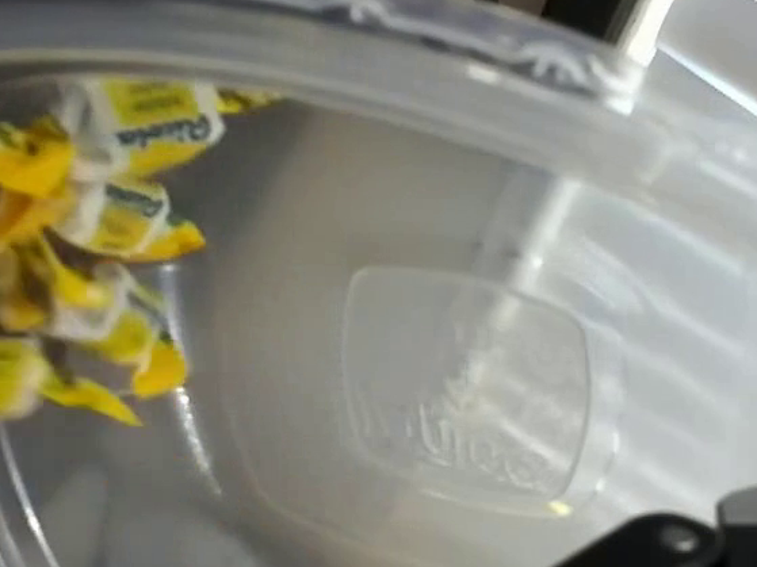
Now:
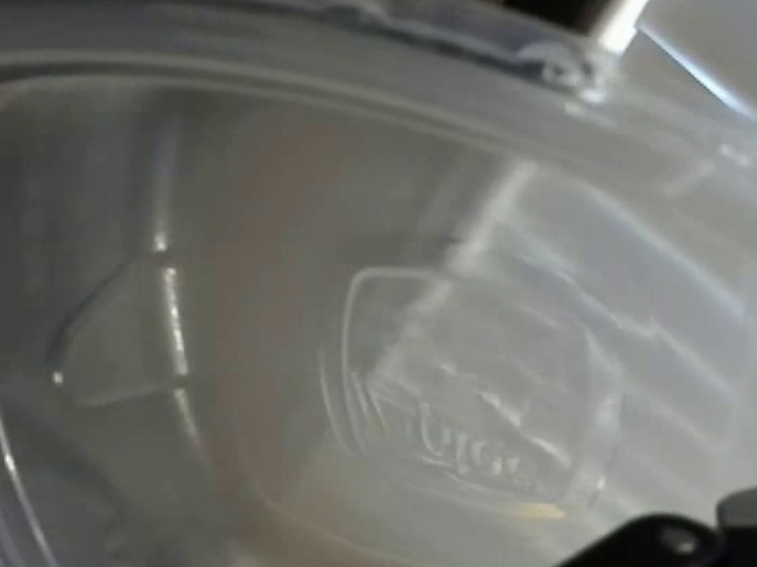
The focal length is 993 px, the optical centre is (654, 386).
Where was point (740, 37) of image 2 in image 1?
[751, 43]
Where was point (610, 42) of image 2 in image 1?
[633, 53]
